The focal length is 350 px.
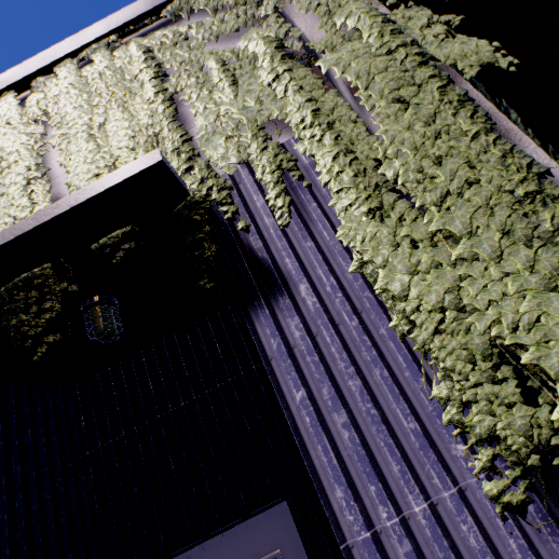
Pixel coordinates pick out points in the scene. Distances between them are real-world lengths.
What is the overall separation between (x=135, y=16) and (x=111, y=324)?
3.41m

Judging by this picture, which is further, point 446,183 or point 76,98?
point 76,98

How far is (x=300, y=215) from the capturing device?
2600mm

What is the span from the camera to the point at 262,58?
3.17 meters

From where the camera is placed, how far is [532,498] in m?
1.65

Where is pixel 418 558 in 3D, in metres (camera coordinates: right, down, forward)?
(0.69, 1.39, 1.68)

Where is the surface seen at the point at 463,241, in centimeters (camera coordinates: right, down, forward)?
(106, -22, 193)

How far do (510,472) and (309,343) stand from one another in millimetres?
1241

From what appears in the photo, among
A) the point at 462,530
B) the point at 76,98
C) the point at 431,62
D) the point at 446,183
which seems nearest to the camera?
the point at 462,530

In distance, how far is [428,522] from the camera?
1718mm

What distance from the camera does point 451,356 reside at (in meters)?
1.84

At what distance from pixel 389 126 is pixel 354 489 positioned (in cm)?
225

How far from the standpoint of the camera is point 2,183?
3.49 meters

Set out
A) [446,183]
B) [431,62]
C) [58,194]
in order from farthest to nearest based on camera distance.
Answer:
[58,194]
[431,62]
[446,183]

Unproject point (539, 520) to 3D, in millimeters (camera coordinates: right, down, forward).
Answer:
(1265, 1175, 1609)

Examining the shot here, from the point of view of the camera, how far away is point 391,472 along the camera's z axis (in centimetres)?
184

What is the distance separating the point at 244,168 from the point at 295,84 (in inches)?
32.8

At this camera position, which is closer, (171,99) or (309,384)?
(309,384)

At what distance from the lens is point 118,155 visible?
3175 mm

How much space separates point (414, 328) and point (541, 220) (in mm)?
912

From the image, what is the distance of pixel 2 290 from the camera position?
9.39ft

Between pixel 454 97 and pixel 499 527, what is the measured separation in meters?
2.53
